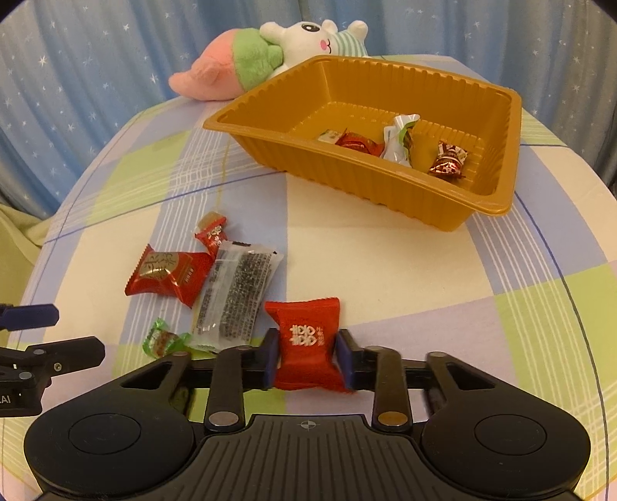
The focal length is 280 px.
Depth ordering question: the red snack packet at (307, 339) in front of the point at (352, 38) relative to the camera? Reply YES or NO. YES
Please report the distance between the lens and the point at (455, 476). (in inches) 1.4 inches
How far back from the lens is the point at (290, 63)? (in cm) 38.5 centimeters
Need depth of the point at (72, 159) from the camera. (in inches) 28.1 inches
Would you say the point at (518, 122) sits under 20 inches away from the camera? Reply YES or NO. YES
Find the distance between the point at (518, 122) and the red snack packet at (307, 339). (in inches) 9.9 inches
